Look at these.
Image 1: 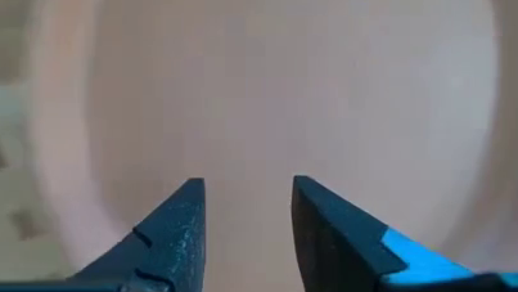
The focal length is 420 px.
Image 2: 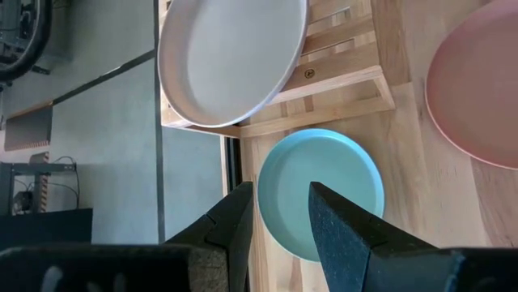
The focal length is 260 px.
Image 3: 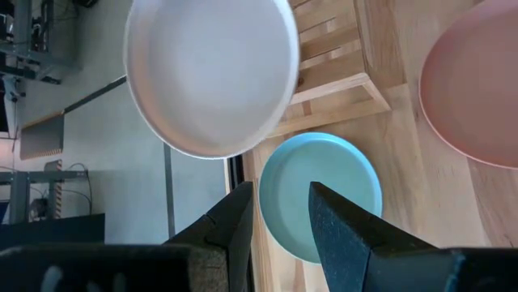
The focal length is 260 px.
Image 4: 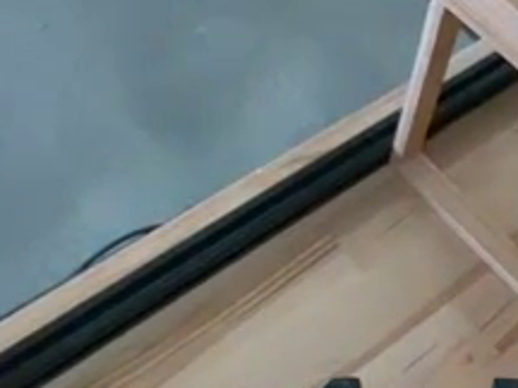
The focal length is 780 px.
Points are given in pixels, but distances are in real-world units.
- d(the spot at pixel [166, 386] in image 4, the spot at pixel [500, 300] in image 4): 0.20 metres
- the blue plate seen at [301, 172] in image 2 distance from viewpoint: 0.40 metres
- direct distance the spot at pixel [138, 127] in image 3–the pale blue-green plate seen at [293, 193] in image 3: 2.11 metres
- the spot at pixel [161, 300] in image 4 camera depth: 0.44 metres
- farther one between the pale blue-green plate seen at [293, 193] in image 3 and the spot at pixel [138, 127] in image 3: the spot at pixel [138, 127] in image 3
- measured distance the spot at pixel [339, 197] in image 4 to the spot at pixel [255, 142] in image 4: 1.13 metres
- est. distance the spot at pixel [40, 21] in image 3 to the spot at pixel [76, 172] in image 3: 1.90 metres
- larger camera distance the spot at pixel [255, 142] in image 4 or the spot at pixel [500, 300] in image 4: the spot at pixel [255, 142] in image 4
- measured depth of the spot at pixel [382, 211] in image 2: 0.33 metres
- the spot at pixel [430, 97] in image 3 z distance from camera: 0.31 metres
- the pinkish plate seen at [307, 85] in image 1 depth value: 0.16 metres
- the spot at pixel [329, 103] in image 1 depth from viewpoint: 0.16 metres
